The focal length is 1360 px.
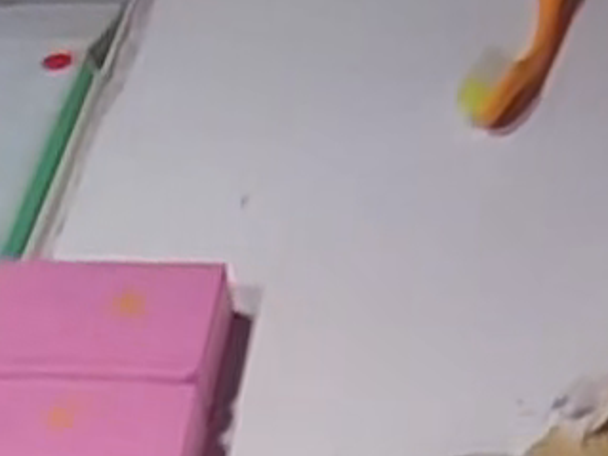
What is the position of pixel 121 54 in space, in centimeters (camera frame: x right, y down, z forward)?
(-6.7, -6.4, 50.0)

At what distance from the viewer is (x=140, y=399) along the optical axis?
34.6 centimetres

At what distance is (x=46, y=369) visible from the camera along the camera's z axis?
35.4 cm

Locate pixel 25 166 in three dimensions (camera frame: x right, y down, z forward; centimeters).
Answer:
(-8.8, -1.9, 42.9)

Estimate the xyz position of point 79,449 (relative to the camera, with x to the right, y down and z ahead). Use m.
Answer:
(-0.055, 0.054, 0.333)

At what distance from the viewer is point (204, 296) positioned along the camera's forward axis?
0.373 metres

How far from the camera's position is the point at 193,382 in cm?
34.9

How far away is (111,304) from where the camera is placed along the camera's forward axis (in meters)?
0.367

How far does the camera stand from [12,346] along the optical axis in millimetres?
360

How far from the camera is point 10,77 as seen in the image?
0.480 m

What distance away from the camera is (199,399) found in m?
0.348

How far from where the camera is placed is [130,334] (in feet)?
1.180
